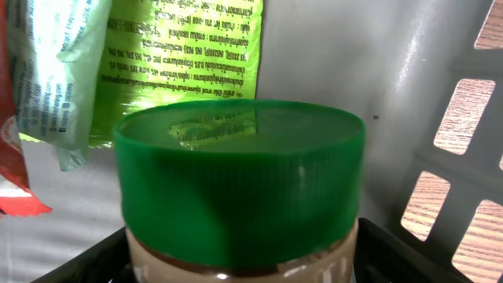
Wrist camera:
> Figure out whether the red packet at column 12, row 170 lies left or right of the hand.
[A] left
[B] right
[A] left
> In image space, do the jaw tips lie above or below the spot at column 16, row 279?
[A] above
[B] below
[A] above
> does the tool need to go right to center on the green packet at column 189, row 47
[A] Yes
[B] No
[B] No
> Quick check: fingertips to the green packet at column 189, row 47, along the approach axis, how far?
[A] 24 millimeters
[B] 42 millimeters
[A] 24 millimeters
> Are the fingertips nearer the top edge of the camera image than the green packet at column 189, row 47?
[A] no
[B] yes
[A] no
